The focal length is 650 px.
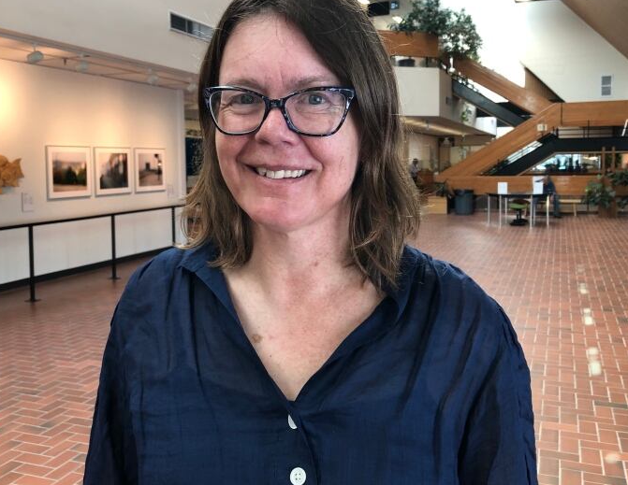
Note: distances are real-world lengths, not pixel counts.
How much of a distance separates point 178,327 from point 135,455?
0.85 feet

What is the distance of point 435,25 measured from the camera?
938 inches

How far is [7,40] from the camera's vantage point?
7.65 m

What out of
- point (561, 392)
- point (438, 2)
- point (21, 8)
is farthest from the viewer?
point (438, 2)

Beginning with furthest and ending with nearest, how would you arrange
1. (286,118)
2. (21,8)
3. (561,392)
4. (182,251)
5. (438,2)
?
1. (438,2)
2. (21,8)
3. (561,392)
4. (182,251)
5. (286,118)

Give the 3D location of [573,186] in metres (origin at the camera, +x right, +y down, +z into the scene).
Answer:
(9.01, -1.95, 22.52)

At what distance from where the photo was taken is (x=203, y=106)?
124 centimetres

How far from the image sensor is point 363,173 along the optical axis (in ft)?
4.07

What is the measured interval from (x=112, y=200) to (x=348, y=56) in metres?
10.9

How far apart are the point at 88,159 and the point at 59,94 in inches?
46.5

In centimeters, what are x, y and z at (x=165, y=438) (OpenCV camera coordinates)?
(-26, 34, 112)

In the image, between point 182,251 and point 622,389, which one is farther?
point 622,389

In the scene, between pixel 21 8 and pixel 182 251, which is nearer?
pixel 182 251

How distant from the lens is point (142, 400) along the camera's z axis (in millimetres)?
1153

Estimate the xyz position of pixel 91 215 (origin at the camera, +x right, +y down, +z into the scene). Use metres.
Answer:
(-3.56, -0.43, 10.28)

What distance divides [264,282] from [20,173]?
8908mm

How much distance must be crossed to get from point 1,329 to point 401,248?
6926mm

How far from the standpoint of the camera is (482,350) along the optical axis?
113 cm

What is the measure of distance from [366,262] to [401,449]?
350mm

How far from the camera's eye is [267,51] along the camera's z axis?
3.54 feet

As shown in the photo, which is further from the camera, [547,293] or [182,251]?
[547,293]

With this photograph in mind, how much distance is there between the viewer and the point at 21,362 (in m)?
5.91

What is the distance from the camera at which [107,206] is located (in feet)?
36.9
